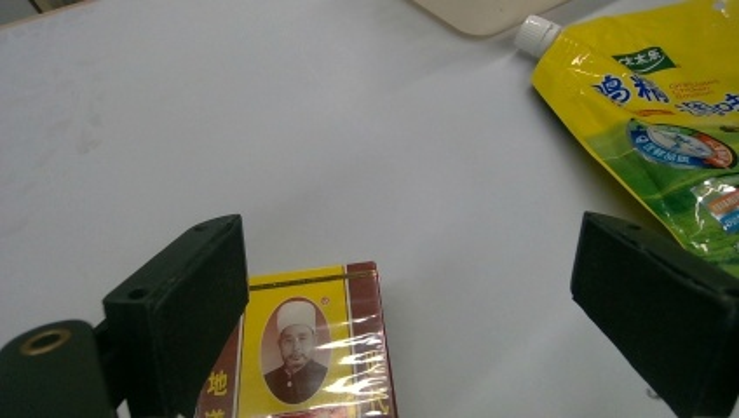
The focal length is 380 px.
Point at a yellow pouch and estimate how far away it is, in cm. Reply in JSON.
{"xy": [635, 80], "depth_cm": 20.6}
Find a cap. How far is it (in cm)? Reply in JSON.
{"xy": [539, 30], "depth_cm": 22.3}
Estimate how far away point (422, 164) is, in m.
0.192
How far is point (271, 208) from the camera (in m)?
0.181
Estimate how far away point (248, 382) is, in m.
0.113
